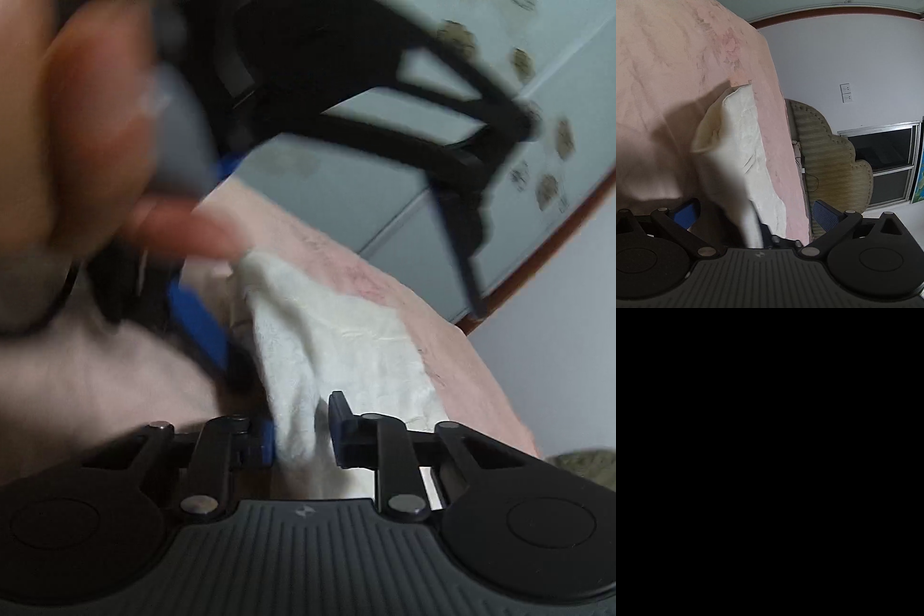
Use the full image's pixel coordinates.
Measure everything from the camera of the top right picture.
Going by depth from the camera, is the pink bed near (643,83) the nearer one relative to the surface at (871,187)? Yes
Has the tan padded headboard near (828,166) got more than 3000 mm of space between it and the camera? No
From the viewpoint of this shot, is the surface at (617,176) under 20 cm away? Yes
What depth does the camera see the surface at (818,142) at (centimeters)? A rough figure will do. 169 cm, roughly.
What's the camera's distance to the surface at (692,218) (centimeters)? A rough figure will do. About 12 cm from the camera.
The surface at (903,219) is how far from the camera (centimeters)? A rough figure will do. Roughly 206 cm from the viewpoint.
